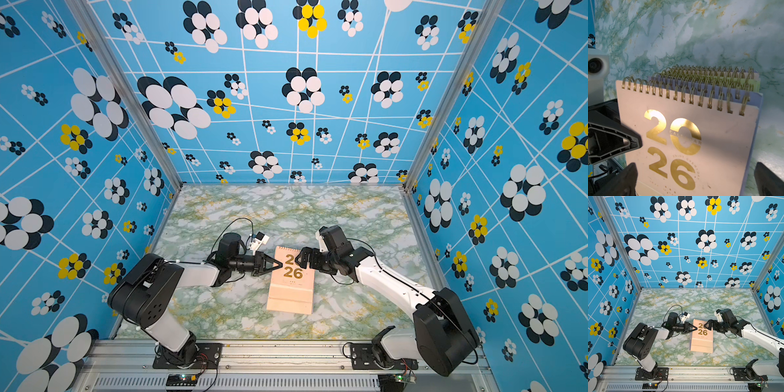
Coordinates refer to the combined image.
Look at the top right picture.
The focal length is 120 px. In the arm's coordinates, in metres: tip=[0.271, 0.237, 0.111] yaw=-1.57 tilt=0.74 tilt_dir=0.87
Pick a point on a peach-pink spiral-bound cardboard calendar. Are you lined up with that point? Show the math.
Peach-pink spiral-bound cardboard calendar: pixel (724, 144)
Going straight down, the gripper lands at: (707, 158)
Offset right in the image ≈ 0.017 m
Offset up in the image ≈ 0.016 m
Image right, in the arm's axes = (cos(yaw), sin(yaw)) = (cos(-1.57), sin(-1.57)) = (0.001, -1.000)
Image up, in the arm's axes = (-sin(yaw), cos(yaw)) = (1.000, 0.001)
Move = offset right · image right + offset up · image up = 0.017 · (0.001, -1.000) + 0.016 · (1.000, 0.001) = (0.016, -0.017) m
Target = tip + move = (0.271, 0.237) + (0.016, -0.017) = (0.287, 0.220) m
Length of the move = √(0.016² + (-0.017)²) = 0.023 m
Lined up (within 0.02 m)? 0.023 ≥ 0.02, so no
